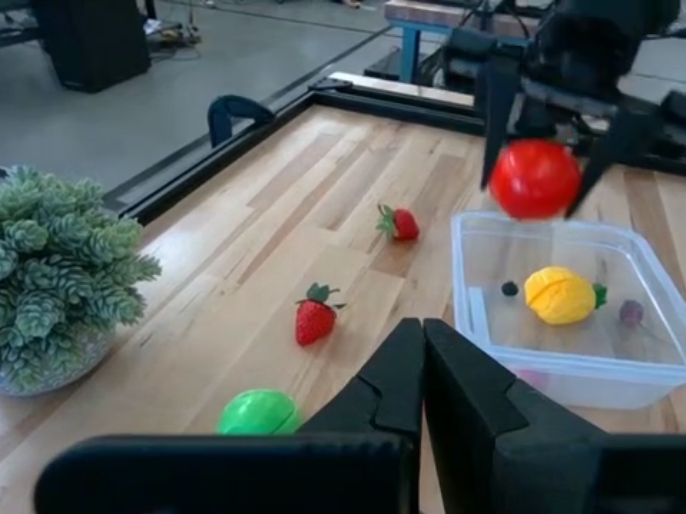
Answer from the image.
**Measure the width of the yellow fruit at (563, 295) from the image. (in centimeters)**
Just about 6.1 cm.

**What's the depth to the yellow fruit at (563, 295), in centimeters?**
The depth is 38.1 cm.

